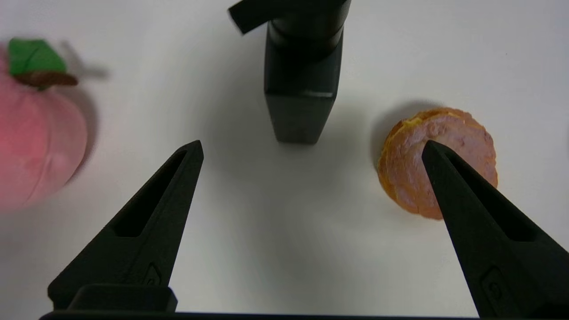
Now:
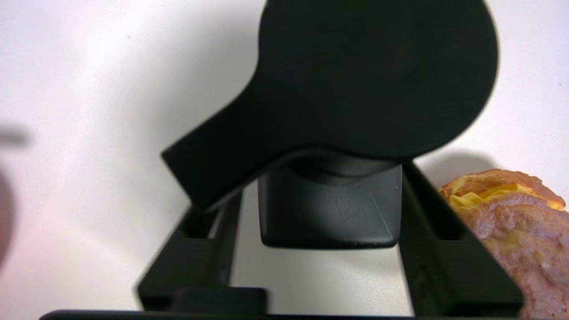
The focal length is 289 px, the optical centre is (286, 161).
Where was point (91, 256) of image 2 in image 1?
[148, 154]
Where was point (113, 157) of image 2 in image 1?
[167, 87]
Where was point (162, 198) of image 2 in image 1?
[199, 119]
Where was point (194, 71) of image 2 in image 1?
[228, 30]
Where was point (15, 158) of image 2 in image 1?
[100, 84]
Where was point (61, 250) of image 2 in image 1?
[127, 149]
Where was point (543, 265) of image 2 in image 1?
hidden
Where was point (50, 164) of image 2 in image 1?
[123, 89]
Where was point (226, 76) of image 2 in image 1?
[251, 35]
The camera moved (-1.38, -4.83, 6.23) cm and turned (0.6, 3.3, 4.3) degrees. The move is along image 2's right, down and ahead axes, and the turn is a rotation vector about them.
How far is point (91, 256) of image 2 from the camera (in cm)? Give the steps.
Same point in image 1: (148, 154)
Lens distortion: small
With the camera's turn undone = (148, 154) rotated by (-0.6, -3.3, -4.3) degrees = (127, 168)
Shift in y = 168 - 256 = -88 px
Pixels from centre = 168 - 161 = 7 px
Depth = (focal length * move down - pixels from centre * move ahead) / shift = (289 * (-4.83) - 7 * 6.23) / (-88) = (-1395.87 - 43.61) / (-88) = -1439.48 / (-88) = 16.4 cm
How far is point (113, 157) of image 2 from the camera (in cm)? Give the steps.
Same point in image 1: (167, 87)
Lens distortion: small
With the camera's turn undone = (167, 87) rotated by (-0.6, -3.3, -4.3) degrees = (142, 98)
Shift in y = 98 - 157 = -59 px
Pixels from centre = 98 - 161 = -63 px
Depth = (focal length * move down - pixels from centre * move ahead) / shift = (289 * (-4.83) - (-63) * 6.23) / (-59) = (-1395.87 - (-392.49)) / (-59) = -1003.38 / (-59) = 17.0 cm
